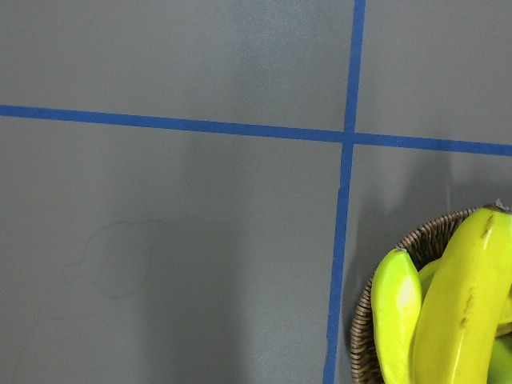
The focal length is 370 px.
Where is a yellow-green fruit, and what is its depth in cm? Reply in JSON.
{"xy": [395, 295], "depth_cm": 26.6}
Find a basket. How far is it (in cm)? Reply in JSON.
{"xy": [426, 243], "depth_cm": 29.7}
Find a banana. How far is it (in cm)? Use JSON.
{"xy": [470, 287], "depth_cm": 22.8}
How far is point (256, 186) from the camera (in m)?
0.336
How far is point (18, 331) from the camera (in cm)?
33.8
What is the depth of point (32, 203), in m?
0.340
